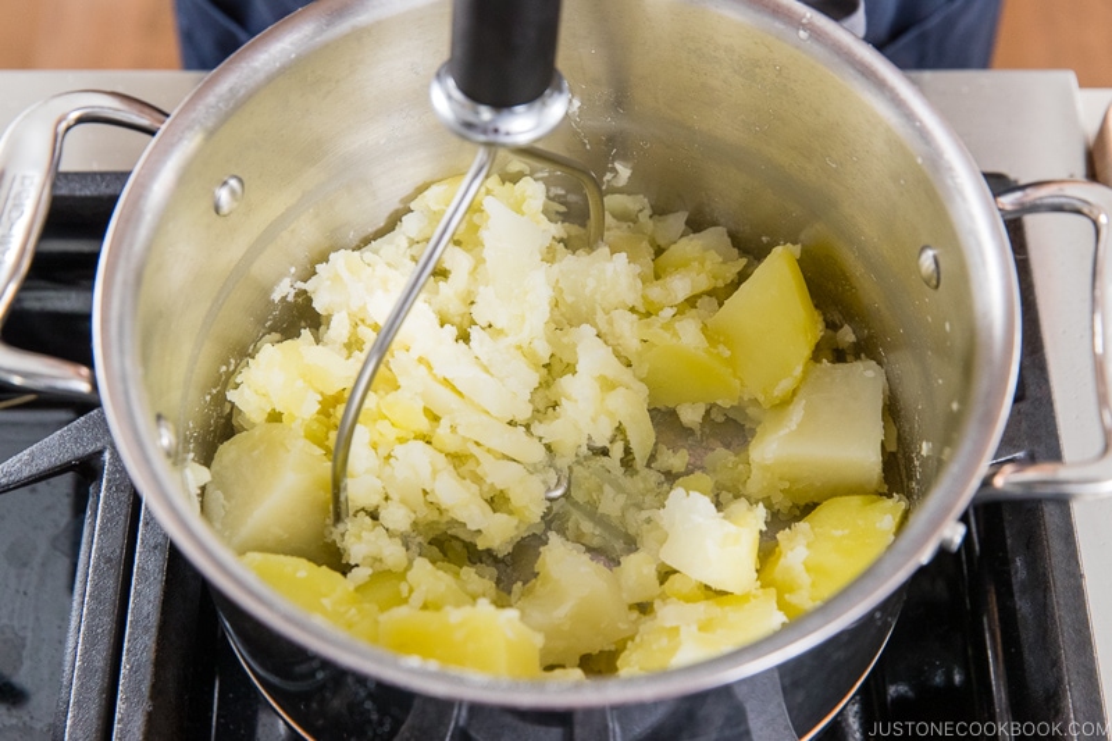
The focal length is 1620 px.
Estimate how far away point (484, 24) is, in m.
0.372
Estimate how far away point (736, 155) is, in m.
0.500
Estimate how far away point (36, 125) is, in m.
0.416
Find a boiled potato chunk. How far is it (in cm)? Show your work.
Location: (699, 630)
Opposite edges: (619, 656), (776, 606)
Size in the image = sqrt((776 - 619)^2 + (656 - 606)^2) = 165 px
Actual size: about 4.3 cm
Distance = focal length * actual size / size in the image = 1620 * 4.3 / 165 = 42.2 cm
